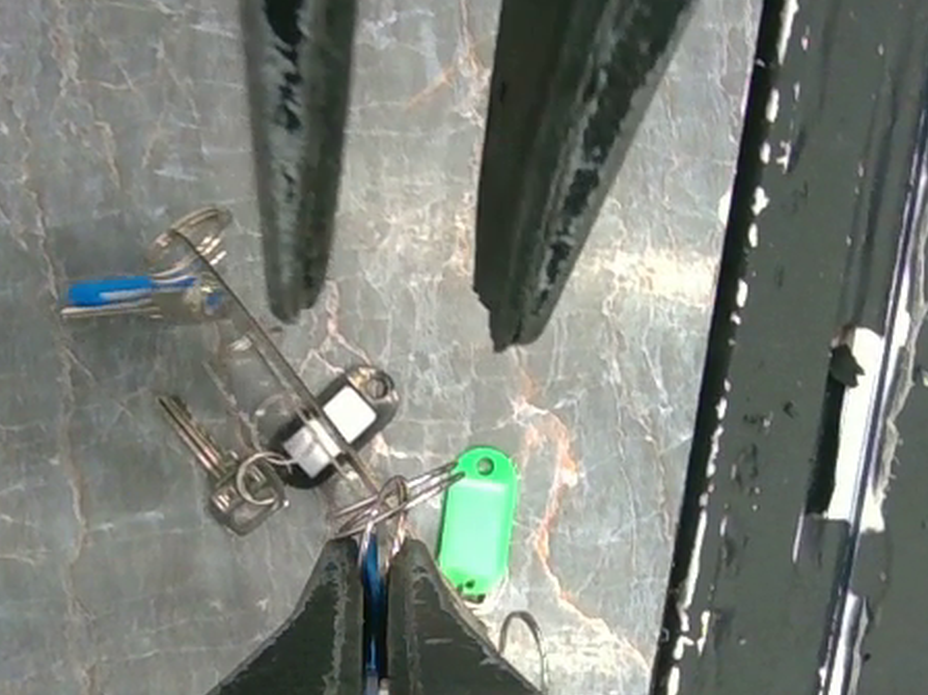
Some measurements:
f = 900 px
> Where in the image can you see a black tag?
[351, 409]
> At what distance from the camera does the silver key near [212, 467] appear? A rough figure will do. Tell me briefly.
Looking through the camera, the silver key near [212, 467] is about 29 cm away.
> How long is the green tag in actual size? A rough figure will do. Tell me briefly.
Lengthwise, the green tag comes in at around 5 cm.
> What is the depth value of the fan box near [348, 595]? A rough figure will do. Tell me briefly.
I don't see the fan box anywhere in the frame.
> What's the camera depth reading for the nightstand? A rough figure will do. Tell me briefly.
I can't spot any nightstand.
